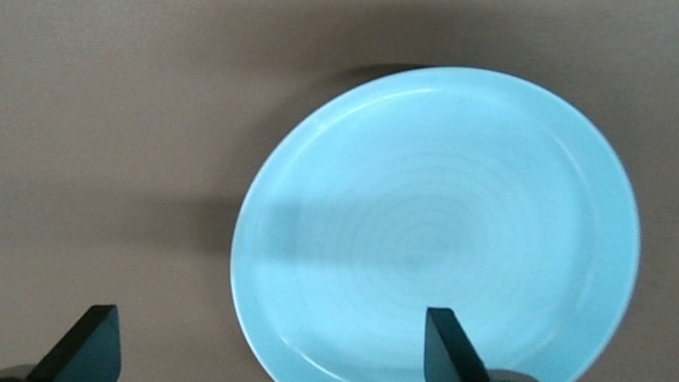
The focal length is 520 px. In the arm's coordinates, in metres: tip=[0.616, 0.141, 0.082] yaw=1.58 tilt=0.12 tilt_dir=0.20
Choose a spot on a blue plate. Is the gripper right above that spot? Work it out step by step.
Blue plate: pixel (456, 188)
Spot straight below the gripper: (278, 236)
Error right in the picture ≈ 0.084 m
Error up in the picture ≈ 0.020 m
Picture right, in the arm's axes = (cos(yaw), sin(yaw)) = (cos(1.58), sin(1.58)) = (-0.009, 1.000)
Picture up, in the arm's axes = (-sin(yaw), cos(yaw)) = (-1.000, -0.009)
Move = error right × picture right + error up × picture up = 0.084 × (-0.009, 1.000) + 0.020 × (-1.000, -0.009) = (-0.021, 0.084) m
Goal = tip + move = (0.616, 0.141) + (-0.021, 0.084) = (0.595, 0.225) m
Distance to move = √((-0.021)² + 0.084²) = 0.087 m
Lined up (within 0.02 m)? 0.087 ≥ 0.02, so no
